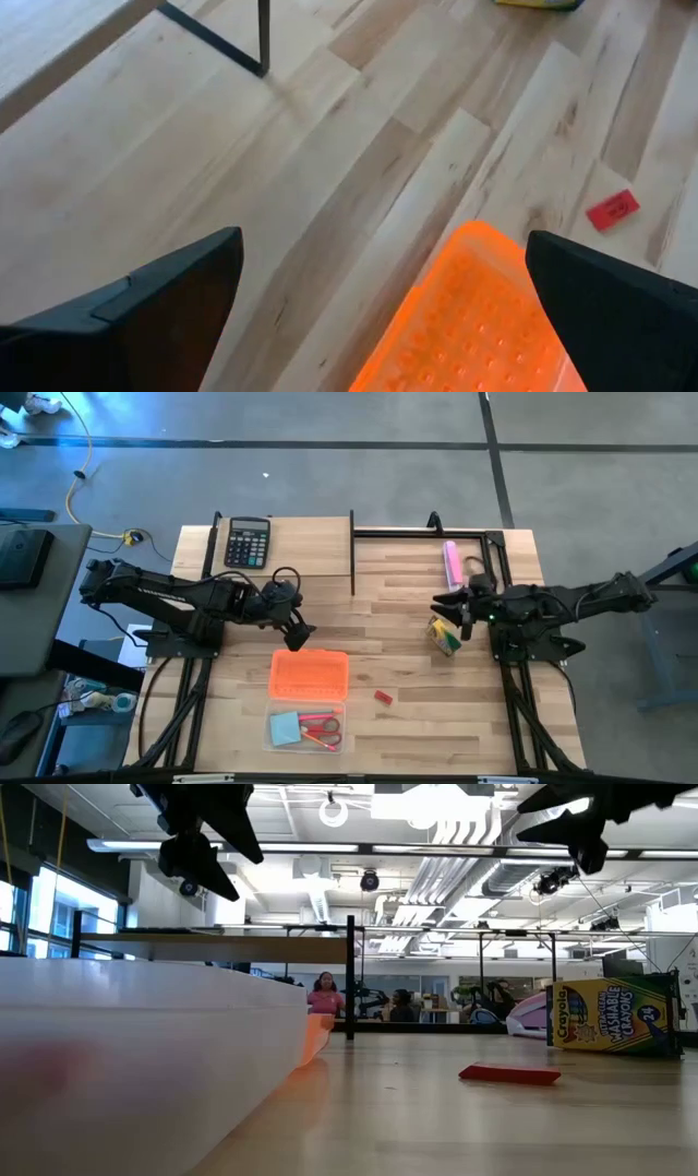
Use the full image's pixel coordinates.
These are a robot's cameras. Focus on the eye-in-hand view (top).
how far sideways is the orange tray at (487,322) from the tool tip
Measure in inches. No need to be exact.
Roughly 3 in to the right for the orange tray at (487,322).
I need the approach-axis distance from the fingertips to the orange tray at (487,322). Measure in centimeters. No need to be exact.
Around 13 cm forward.
